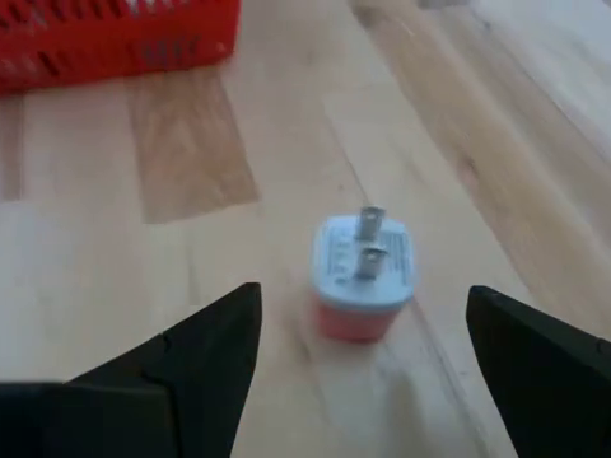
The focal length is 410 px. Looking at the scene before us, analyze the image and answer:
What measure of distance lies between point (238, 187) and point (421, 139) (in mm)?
89

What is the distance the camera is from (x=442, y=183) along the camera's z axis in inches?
7.11

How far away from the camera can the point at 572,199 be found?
178mm

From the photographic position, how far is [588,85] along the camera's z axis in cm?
22.1

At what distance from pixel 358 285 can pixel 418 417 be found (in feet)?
0.168

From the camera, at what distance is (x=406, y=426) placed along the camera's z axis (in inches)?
5.03

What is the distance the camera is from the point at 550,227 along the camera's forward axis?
0.169 metres

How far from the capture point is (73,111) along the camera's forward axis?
0.653 feet

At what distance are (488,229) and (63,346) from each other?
0.536 feet

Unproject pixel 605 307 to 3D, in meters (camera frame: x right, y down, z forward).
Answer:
(0.114, 0.030, 0.150)

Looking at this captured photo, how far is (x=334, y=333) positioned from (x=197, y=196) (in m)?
0.081

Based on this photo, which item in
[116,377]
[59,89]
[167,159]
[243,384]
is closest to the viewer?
[116,377]

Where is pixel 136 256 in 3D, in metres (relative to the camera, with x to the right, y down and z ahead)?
(-0.063, 0.010, 0.159)

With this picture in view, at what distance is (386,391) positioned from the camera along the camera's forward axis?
0.438 ft

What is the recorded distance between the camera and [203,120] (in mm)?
198

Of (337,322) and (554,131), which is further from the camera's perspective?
(554,131)

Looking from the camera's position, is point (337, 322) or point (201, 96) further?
point (201, 96)

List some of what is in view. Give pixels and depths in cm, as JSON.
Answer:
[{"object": "pink plug", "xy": [360, 276], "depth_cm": 11.6}, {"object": "red tray", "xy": [74, 46], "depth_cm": 18.2}]
